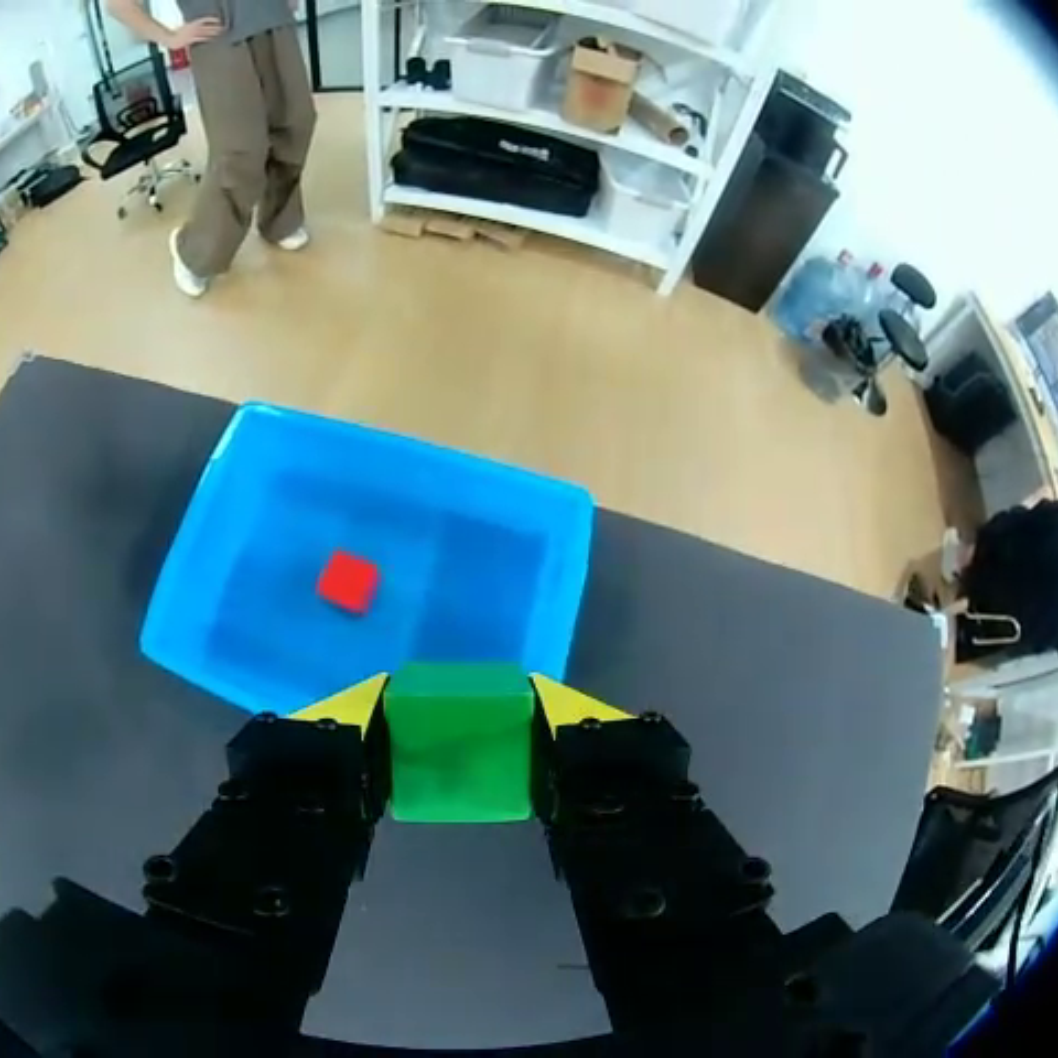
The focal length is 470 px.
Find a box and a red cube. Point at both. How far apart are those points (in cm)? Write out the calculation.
Box: at (424, 457), depth ≈ 26.3 cm
Red cube: at (347, 580), depth ≈ 26.9 cm
Offset across the image ≈ 8.6 cm
Depth offset = 26.9 - 26.3 = 0.6 cm
Distance = √(offset across the image² + depth offset²) = √(8.6² + 0.6²) = 8.6 cm
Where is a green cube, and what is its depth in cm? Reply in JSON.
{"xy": [457, 746], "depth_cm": 9.6}
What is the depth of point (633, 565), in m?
0.32
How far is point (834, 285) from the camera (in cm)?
118.7
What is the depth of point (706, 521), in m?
1.15
